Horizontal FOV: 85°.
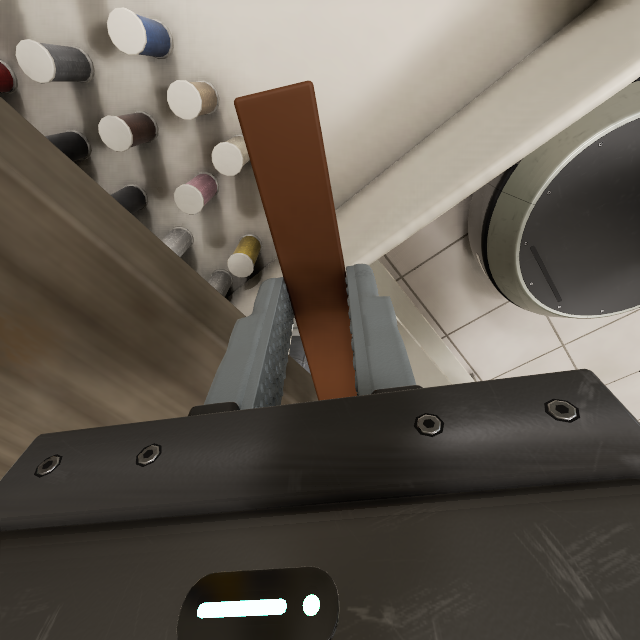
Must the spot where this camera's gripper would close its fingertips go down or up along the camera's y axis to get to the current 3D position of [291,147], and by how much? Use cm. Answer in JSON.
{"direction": "up", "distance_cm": 4.5}

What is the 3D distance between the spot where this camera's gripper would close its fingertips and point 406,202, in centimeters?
11.4

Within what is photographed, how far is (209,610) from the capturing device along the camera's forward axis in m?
0.041

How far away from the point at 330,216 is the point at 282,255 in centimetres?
2.5

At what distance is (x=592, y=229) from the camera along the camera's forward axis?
0.770m

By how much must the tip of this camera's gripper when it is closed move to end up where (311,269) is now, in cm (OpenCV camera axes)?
(-0.3, -0.8, -1.0)

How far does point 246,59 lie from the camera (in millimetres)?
269

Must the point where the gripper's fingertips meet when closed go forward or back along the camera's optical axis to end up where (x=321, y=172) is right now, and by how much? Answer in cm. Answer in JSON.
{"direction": "back", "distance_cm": 3.1}

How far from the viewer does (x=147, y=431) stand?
69 millimetres

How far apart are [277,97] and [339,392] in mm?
131

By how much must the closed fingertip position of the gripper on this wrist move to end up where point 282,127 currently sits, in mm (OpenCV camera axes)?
(-12, -50, -38)

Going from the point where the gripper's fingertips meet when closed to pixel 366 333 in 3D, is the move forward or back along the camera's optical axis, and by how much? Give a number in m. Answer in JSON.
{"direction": "back", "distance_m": 0.049}

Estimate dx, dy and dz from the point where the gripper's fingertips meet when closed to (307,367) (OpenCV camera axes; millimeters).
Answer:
(-15, 72, 288)

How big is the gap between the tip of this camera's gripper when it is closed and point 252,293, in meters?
0.189

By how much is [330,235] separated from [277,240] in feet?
0.068

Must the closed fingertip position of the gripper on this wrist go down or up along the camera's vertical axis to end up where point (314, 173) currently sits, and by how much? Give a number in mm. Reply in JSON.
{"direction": "up", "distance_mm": 39}

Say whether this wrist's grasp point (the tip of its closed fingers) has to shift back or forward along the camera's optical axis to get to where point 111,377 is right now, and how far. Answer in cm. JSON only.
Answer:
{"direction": "forward", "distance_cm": 3.9}

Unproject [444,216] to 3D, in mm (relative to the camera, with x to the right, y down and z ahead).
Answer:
(362, -301, 1016)

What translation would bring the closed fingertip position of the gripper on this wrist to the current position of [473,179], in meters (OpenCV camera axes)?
(0.084, -0.064, 0.037)

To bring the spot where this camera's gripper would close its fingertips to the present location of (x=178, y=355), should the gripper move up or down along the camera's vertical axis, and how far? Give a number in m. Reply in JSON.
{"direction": "down", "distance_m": 0.031}
